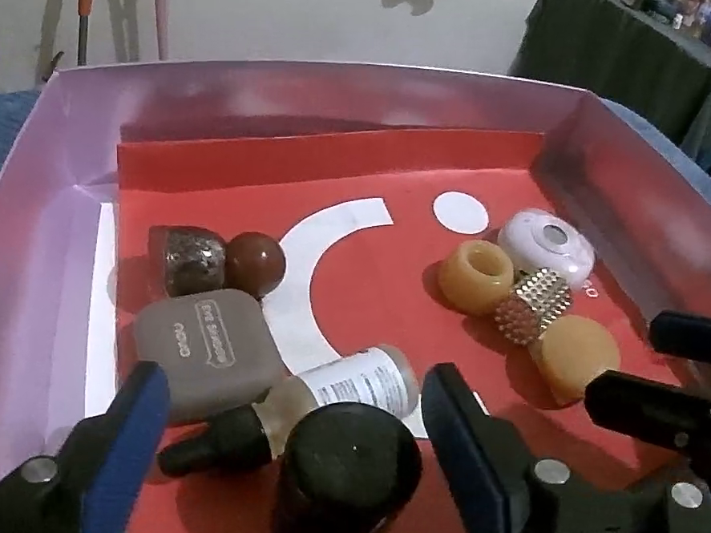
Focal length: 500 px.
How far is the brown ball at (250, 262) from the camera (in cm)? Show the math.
Actual span ≈ 2.5 cm
Endpoints: (225, 253), (284, 275)
Span in pixels = √((284 - 225)² + (275 - 253)²) = 63 px
Distance from the camera = focal length × actual span / span in pixels = 500 × 2.5 / 63 = 19.8 cm
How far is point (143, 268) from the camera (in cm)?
21.0
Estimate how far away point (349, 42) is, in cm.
129.1
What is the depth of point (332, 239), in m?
0.24
